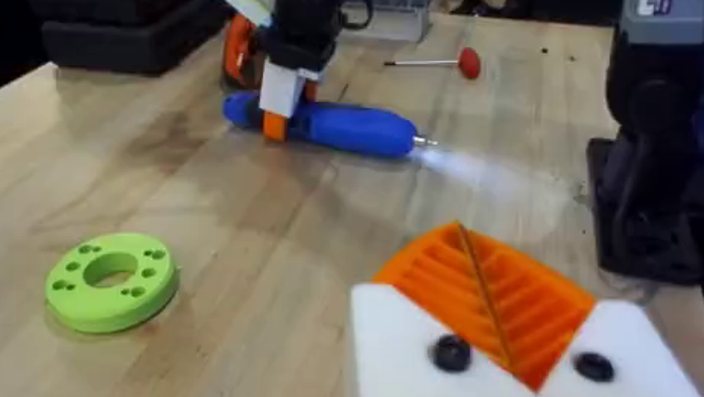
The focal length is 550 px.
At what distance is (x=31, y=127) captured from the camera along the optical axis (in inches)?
23.66

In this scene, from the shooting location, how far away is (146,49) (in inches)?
27.09

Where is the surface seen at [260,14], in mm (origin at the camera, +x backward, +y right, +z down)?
(-497, -81, -163)

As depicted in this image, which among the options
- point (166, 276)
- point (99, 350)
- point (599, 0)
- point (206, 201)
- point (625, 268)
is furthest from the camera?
point (599, 0)

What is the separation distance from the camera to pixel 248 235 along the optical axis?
454mm

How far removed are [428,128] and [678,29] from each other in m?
0.274

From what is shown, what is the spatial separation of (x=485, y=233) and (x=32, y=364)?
345 mm

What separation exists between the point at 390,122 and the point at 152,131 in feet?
0.853

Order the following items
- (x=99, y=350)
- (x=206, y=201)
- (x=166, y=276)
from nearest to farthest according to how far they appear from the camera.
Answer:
(x=99, y=350) → (x=166, y=276) → (x=206, y=201)

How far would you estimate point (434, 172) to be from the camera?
538mm

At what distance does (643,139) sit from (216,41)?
0.613 m

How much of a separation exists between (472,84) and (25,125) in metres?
0.529

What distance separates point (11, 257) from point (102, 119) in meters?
0.239

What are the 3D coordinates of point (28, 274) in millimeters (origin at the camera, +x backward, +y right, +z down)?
(-409, -247, 58)

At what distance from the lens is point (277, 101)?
524 mm

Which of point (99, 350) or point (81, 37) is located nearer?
point (99, 350)

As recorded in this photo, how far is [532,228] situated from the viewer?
0.468m

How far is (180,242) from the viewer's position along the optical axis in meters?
0.443

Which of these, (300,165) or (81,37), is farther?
(81,37)

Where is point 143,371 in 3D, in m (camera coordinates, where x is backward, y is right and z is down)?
(-0.339, -0.131, 0.109)

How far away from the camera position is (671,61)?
0.382 meters

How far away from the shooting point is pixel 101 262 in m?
0.399

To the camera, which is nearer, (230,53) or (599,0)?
(230,53)
